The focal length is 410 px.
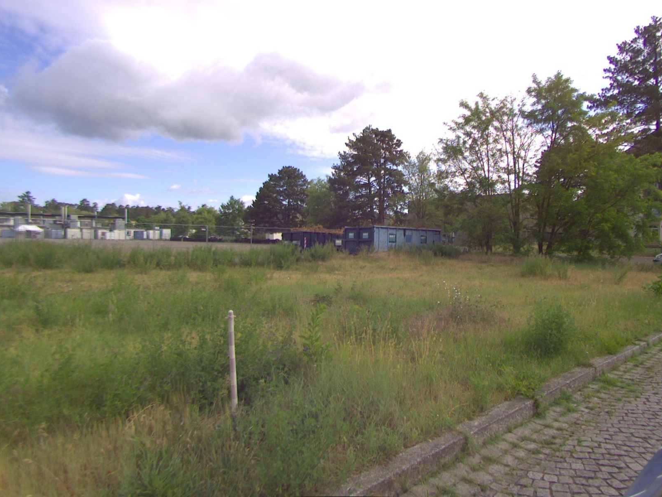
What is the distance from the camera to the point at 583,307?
7591 mm

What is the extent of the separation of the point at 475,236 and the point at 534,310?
1883 centimetres

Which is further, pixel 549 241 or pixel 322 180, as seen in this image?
pixel 322 180

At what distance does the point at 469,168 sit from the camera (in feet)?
88.0

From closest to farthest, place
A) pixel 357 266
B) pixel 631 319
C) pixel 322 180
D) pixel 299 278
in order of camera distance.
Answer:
pixel 631 319 < pixel 299 278 < pixel 357 266 < pixel 322 180

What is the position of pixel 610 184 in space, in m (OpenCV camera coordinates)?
(13.97, -3.09, 20.07)

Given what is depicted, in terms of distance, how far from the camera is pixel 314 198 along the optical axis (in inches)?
3089

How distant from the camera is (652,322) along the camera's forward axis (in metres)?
6.70

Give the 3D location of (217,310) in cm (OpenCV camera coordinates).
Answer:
(-176, 92, 646)

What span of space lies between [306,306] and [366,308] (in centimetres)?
121

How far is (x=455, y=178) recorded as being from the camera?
79.7ft

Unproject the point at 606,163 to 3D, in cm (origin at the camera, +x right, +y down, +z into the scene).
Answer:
(1352, -400, 1963)

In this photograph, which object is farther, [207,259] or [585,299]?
[207,259]

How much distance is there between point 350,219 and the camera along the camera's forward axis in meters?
68.5

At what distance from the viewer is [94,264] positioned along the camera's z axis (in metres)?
13.3

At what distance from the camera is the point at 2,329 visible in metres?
5.79

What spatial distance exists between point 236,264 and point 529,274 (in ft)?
35.2

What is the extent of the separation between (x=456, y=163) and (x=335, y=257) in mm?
12503

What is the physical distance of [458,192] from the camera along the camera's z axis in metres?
23.5

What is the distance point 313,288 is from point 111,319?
483 cm

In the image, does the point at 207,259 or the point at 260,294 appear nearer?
the point at 260,294

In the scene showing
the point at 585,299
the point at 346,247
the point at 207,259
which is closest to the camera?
the point at 585,299

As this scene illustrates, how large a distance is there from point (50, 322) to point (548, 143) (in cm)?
2369
